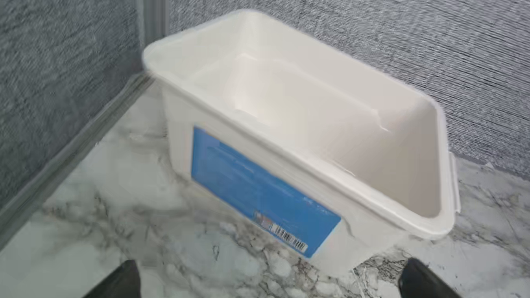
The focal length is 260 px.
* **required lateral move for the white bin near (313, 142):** Right.
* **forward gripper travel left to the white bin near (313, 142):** 36 cm.
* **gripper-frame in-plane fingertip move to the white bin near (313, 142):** Right by 9 cm / down by 16 cm.
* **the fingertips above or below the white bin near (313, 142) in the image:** Below.
